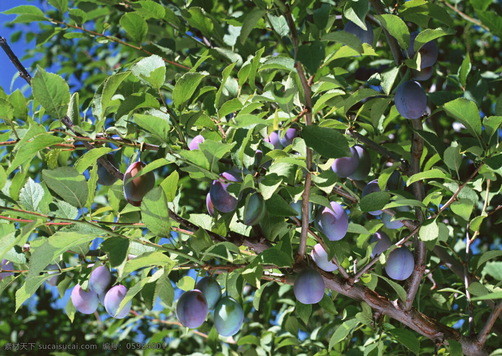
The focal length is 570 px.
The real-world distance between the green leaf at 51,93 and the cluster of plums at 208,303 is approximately 26.6 cm.
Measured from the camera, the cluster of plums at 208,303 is 60.7 cm away.
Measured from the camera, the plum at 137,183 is 58.3 cm away.
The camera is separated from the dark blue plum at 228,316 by 58.9 cm.
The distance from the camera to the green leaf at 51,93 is 53.4 cm.
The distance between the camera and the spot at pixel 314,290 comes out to 58.8 cm.
